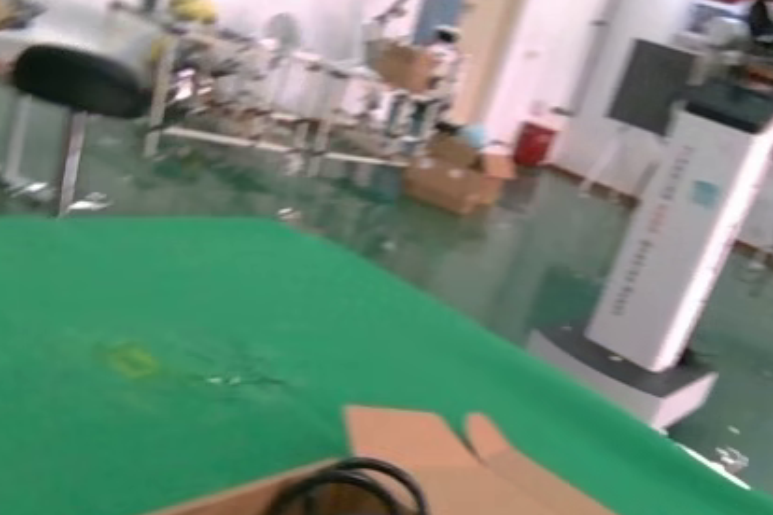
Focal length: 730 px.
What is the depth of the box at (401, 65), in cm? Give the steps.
True size ≈ 41.2 cm
Edges: (375, 59), (433, 74)
Size in the image = √((433 - 375)² + (74 - 59)²) = 60 px
Distance from the camera = focal length · true size / size in the image = 730 · 41.2 / 60 = 501.3 cm
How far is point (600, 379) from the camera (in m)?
2.30
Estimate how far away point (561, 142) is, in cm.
698.6
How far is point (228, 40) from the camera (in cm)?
433.6
